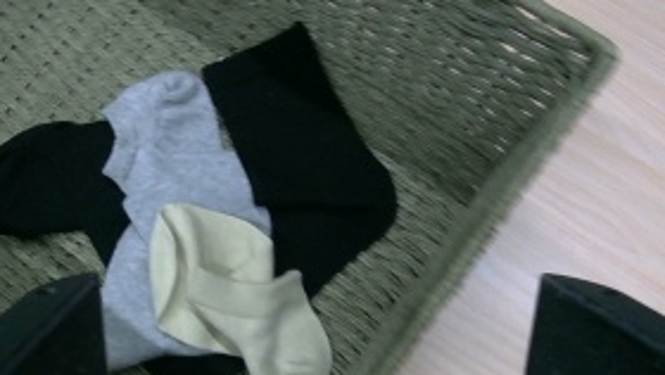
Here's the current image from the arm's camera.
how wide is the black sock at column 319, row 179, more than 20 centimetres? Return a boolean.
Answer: False
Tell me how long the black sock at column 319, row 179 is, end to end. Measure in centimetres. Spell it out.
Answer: Fifteen centimetres
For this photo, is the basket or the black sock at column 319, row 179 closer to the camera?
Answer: The basket
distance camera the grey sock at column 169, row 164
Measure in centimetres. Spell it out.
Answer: Thirty-one centimetres
